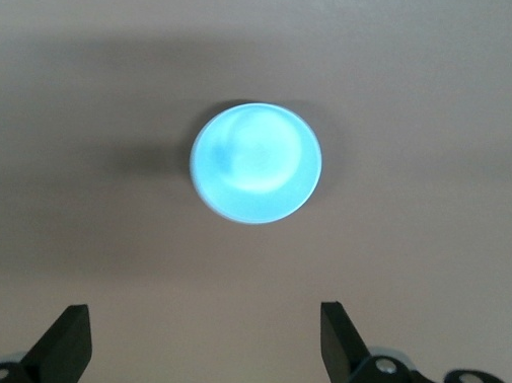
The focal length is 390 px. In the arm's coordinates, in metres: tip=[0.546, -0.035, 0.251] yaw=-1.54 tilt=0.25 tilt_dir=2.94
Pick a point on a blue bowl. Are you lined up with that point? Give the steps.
Blue bowl: at (257, 153)
Going straight down, the gripper lands at: (232, 137)
Gap right in the image ≈ 0.025 m
Gap up in the image ≈ -0.017 m
Image right, in the arm's axes = (cos(yaw), sin(yaw)) = (cos(-1.54), sin(-1.54)) = (0.031, -1.000)
Image up, in the arm's axes = (-sin(yaw), cos(yaw)) = (1.000, 0.031)
Move = gap right × image right + gap up × image up = 0.025 × (0.031, -1.000) + (-0.017) × (1.000, 0.031) = (-0.016, -0.026) m
Goal = tip + move = (0.546, -0.035) + (-0.016, -0.026) = (0.530, -0.061) m
Length of the move = √((-0.016)² + (-0.026)²) = 0.031 m
Lined up (within 0.02 m)? 0.031 ≥ 0.02, so no
